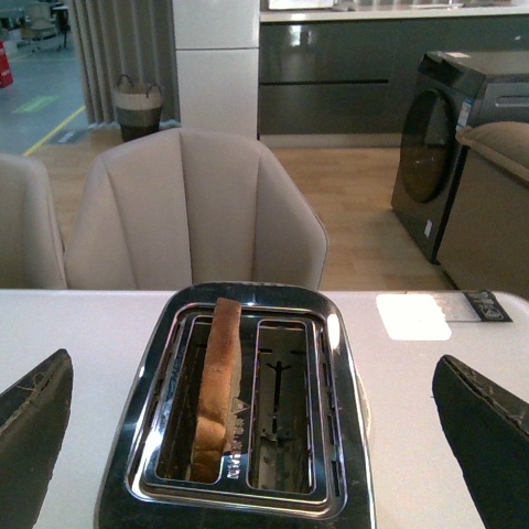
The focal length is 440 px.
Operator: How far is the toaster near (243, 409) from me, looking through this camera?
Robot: 27.2 cm
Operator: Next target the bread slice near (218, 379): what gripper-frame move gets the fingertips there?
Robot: 0.7 cm left, 11.7 cm down, 11.7 cm forward
